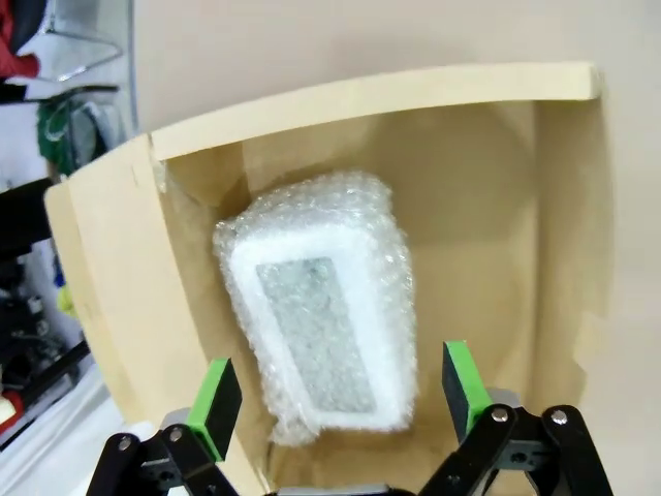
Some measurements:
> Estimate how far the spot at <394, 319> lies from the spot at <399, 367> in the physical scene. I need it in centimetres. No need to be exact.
3cm
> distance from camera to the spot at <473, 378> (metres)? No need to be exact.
0.11m
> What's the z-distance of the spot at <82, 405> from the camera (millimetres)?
1238mm
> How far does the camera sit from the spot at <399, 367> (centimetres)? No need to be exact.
20cm
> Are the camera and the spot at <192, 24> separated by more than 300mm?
No
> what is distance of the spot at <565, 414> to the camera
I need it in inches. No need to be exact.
3in
